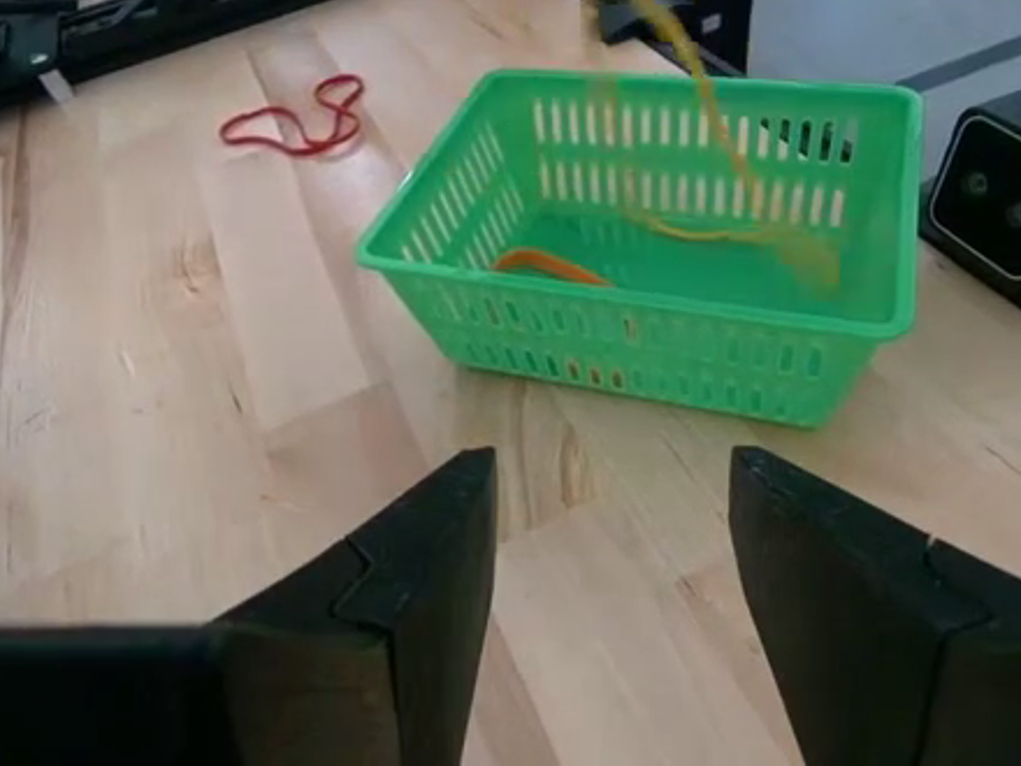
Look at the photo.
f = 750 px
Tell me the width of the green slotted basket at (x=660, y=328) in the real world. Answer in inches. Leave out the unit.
6.0

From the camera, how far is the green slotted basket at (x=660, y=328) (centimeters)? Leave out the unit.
20.1

